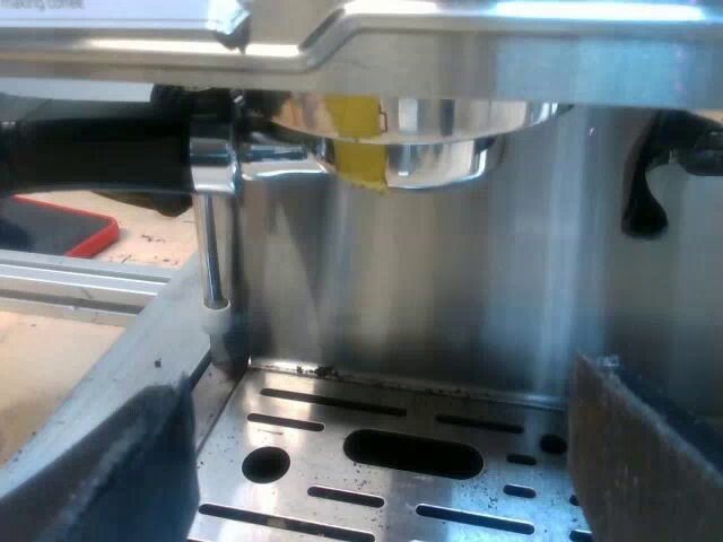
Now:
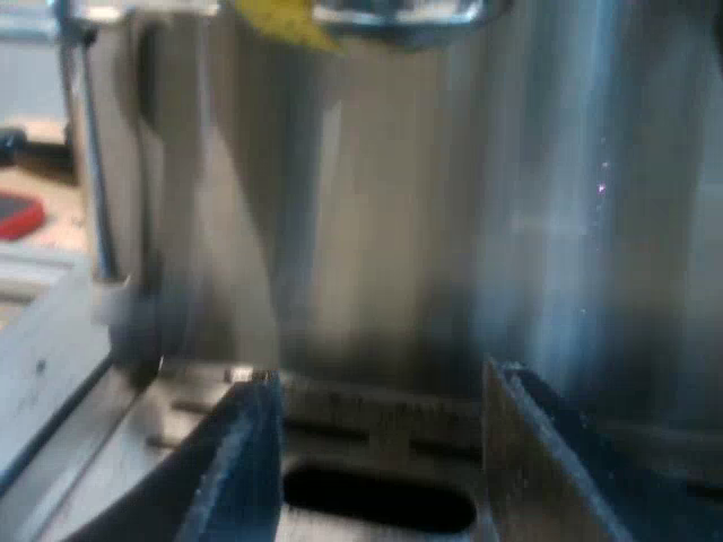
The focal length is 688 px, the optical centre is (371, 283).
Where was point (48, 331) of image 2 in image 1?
[157, 337]
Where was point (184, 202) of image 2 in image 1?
[269, 247]
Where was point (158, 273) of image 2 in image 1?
[248, 297]
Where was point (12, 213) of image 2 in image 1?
[94, 231]
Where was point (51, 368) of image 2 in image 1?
[166, 364]
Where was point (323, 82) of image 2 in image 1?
hidden
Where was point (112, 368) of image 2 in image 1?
[212, 365]
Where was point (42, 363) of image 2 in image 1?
[158, 359]
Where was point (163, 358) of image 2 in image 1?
[250, 358]
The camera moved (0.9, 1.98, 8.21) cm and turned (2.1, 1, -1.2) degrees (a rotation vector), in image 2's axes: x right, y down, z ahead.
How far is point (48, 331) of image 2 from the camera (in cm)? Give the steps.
In image 1: (157, 337)
Lens distortion: small
With the camera's turn undone = (157, 337) rotated by (-2.1, -1, 1.2) degrees = (142, 358)
Shift in x = 142 - 48 = 94 px
Pixels from centre = 142 - 371 = -229 px
Depth = (focal length * move right - pixels from centre * move ahead) / shift = (688 * 0.9 - (-229) * 8.21) / 94 = (619.2 - (-1880.09)) / 94 = 2499.29 / 94 = 26.6 cm
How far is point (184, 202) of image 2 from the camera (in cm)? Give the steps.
In image 1: (269, 247)
Lens distortion: small
With the camera's turn undone = (269, 247) rotated by (-2.1, -1, 1.2) degrees = (257, 270)
Shift in x = 257 - 184 = 73 px
Pixels from centre = 257 - 371 = -114 px
Depth = (focal length * move right - pixels from centre * move ahead) / shift = (688 * 0.9 - (-114) * 8.21) / 73 = (619.2 - (-935.94)) / 73 = 1555.14 / 73 = 21.3 cm
